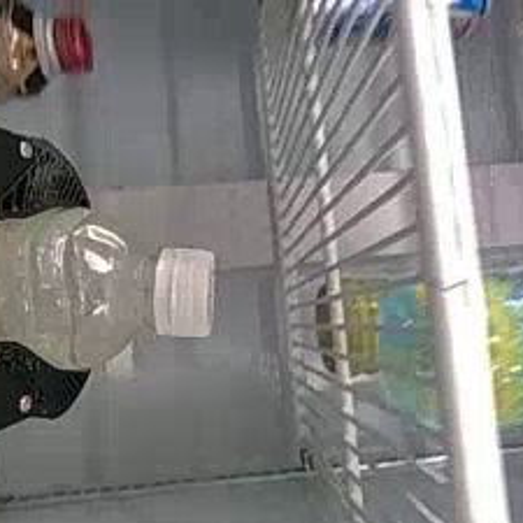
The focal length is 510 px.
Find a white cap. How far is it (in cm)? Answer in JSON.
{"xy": [187, 266], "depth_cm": 15.6}
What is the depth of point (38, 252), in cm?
14.1
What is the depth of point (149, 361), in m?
0.492
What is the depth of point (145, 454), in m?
0.480
